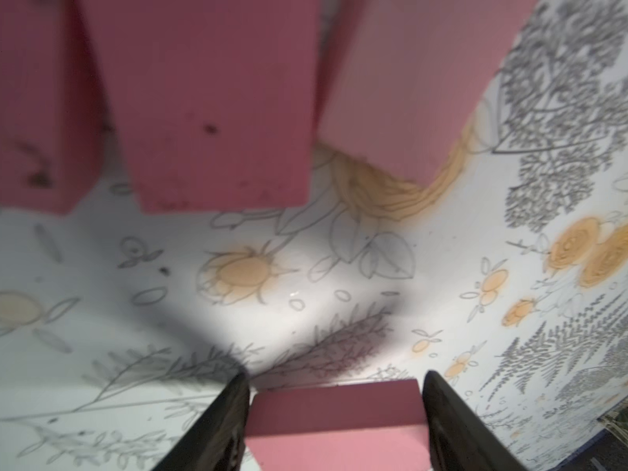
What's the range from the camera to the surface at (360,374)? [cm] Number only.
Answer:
11.6
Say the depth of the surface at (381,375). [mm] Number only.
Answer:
122
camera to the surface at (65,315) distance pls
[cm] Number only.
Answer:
6.6
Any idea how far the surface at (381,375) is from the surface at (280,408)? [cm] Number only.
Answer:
5.2
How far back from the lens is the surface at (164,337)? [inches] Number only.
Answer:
3.1
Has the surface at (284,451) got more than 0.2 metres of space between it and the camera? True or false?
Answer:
False
